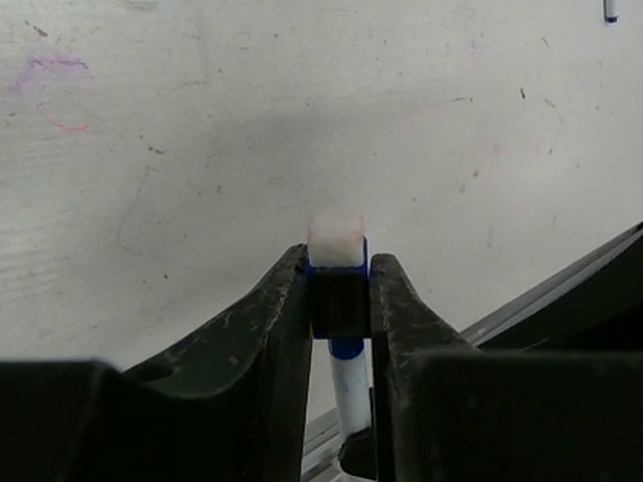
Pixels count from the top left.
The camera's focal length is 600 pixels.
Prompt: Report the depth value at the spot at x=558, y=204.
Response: I'd estimate 18.4 inches.

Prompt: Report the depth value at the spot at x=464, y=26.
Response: I'd estimate 13.6 inches.

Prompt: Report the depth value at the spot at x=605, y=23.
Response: I'd estimate 18.3 inches.

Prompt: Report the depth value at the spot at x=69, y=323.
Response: I'd estimate 9.0 inches.

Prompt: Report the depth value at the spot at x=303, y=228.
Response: I'd estimate 11.6 inches.

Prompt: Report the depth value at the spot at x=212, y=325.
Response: I'd estimate 3.9 inches.

